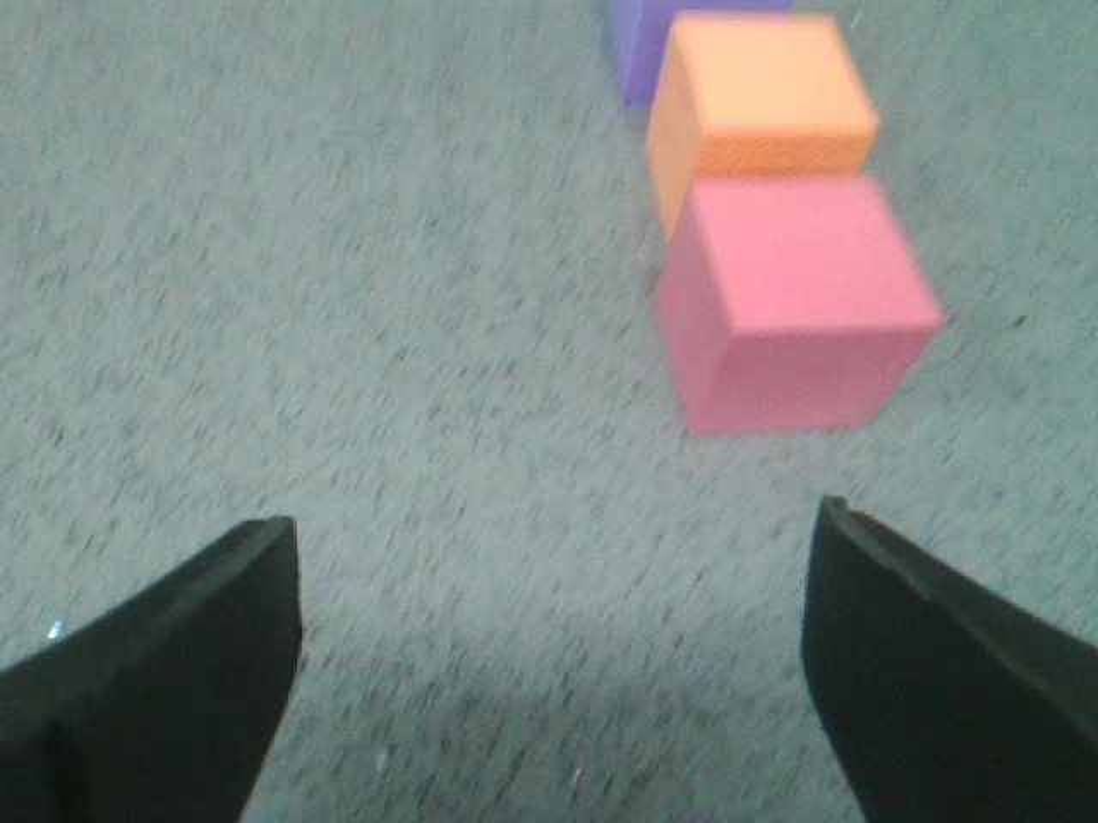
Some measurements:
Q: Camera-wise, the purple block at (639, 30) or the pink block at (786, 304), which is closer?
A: the pink block
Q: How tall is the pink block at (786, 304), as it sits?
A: 2.3 in
